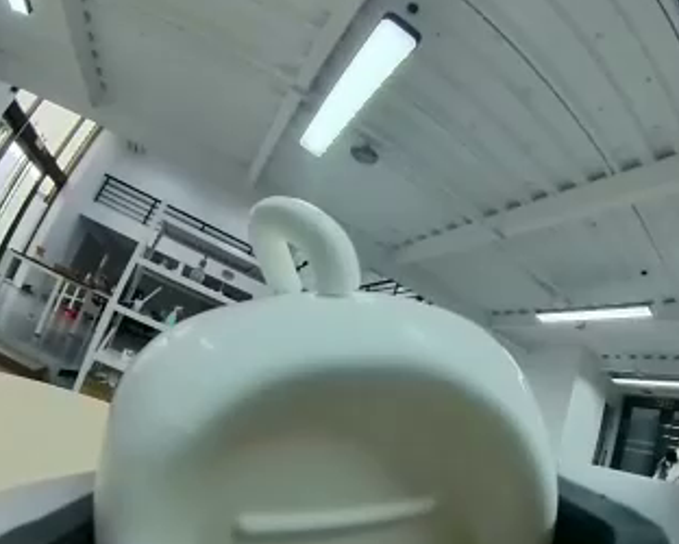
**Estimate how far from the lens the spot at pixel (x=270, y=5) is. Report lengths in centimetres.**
157.2 cm.

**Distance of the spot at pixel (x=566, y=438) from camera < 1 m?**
No

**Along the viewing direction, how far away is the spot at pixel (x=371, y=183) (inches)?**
I'd estimate 113.5 in.

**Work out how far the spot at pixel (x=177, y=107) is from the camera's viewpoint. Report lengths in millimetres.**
Roughly 2653 mm from the viewpoint.

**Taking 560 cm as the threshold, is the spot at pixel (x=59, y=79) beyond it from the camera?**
No

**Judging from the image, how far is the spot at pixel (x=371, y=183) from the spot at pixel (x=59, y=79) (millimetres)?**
3257 mm

